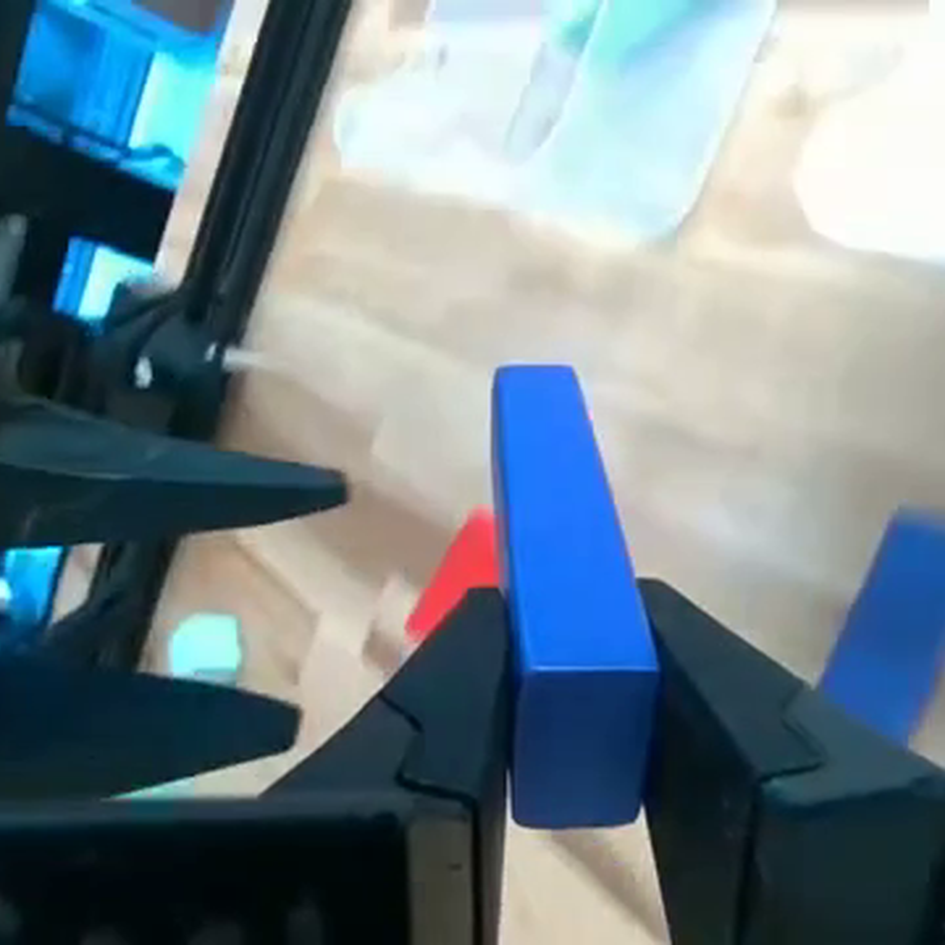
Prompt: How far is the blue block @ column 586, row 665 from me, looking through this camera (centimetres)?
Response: 8.2 cm.

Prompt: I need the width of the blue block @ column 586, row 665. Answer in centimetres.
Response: 1.4 cm.

